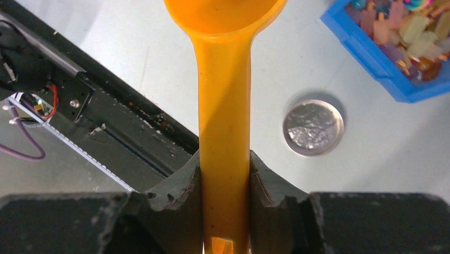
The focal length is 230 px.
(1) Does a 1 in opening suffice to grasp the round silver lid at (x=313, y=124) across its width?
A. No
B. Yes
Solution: A
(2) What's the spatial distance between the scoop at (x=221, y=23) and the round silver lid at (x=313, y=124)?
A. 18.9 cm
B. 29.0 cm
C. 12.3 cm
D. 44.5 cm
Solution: B
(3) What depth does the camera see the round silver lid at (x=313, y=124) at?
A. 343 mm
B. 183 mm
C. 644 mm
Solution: A
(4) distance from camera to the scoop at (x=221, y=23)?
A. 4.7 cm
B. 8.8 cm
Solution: B
